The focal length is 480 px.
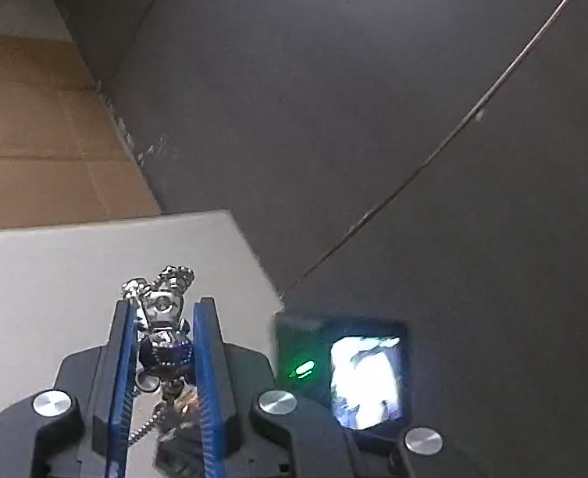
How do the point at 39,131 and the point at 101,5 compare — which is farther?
the point at 101,5

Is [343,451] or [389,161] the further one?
[389,161]

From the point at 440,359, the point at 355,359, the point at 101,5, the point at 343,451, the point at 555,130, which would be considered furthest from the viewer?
the point at 101,5

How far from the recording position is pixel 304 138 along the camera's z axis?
838 millimetres

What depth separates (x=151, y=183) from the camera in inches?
43.45

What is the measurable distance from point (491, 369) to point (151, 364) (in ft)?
2.243

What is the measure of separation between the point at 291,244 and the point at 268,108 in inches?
10.08

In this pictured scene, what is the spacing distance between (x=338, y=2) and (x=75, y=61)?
0.860m

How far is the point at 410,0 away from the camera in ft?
2.226

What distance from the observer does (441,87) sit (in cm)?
67.7

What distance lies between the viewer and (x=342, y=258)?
818 mm

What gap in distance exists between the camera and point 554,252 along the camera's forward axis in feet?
1.993

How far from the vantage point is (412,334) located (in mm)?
756

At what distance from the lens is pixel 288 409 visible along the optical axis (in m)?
0.080

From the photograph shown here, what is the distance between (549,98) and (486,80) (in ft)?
0.327

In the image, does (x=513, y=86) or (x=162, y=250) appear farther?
(x=513, y=86)

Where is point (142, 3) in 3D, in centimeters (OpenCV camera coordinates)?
(-36.0, -59.4, 106.0)

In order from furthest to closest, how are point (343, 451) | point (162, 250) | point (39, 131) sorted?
1. point (39, 131)
2. point (162, 250)
3. point (343, 451)

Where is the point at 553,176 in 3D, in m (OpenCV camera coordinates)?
(0.369, -0.072, 0.597)

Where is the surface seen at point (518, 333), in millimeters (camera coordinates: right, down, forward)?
(339, 143, 649)

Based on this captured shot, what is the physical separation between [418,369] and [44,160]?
2.836 ft

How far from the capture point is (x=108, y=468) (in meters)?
0.065

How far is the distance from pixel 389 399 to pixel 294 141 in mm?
673
